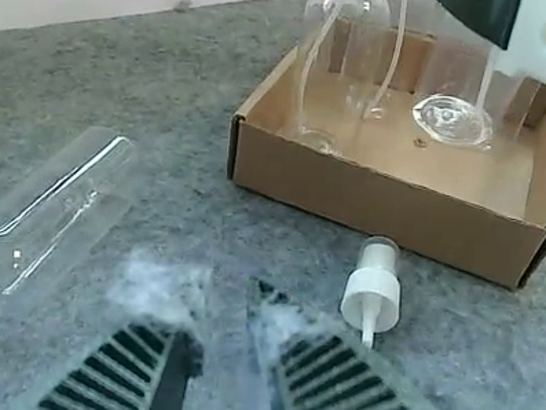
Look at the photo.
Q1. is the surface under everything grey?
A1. Yes, it's a mottled grey surface.

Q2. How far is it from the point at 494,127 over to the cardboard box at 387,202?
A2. The distance is about 0.122 metres.

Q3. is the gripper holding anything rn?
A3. No, nothing between the fingers

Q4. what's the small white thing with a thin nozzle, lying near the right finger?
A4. It looks like a white pump or spray top for a bottle.

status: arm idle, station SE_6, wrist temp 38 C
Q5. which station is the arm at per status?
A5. SE_6

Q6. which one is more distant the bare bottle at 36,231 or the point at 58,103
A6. The point at 58,103.

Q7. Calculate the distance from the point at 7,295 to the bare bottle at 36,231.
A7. Estimated: 0.039 metres.

